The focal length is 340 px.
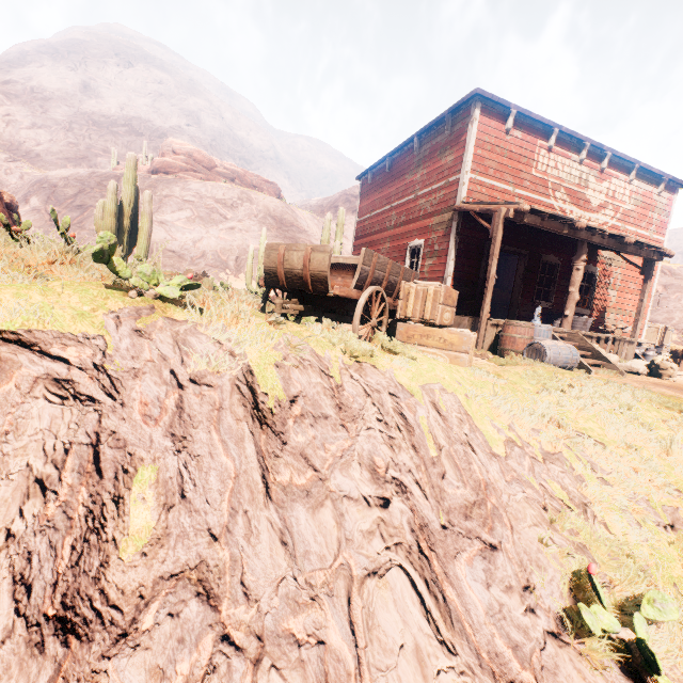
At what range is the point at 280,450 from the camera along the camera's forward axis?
1.99m

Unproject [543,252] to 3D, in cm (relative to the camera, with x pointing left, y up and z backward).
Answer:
(-674, 297, -1138)

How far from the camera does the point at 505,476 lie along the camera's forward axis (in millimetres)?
2924

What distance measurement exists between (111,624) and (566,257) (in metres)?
14.2

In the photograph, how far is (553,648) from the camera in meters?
2.01

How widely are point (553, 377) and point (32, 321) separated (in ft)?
19.1

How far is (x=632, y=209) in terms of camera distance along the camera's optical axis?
1259 centimetres

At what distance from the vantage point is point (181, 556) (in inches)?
54.8

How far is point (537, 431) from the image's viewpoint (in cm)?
362

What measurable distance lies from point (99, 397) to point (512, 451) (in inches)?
130

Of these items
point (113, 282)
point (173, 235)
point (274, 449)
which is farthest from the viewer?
point (173, 235)

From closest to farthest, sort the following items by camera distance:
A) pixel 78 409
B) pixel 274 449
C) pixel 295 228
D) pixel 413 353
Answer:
pixel 78 409 → pixel 274 449 → pixel 413 353 → pixel 295 228

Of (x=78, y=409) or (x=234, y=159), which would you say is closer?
(x=78, y=409)

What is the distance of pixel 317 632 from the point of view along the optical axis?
1501 millimetres

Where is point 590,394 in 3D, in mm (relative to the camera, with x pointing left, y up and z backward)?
(-3566, -756, -4887)

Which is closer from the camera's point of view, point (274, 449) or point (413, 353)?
point (274, 449)

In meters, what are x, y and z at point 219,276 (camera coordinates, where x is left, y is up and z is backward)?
(11.09, 5.86, -30.98)

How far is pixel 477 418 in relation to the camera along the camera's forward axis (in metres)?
3.38

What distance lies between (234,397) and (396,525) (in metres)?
1.24

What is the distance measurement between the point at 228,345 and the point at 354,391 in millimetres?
1092

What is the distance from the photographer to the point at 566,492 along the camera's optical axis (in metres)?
3.04

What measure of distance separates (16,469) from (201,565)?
77 cm

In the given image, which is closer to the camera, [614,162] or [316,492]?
[316,492]
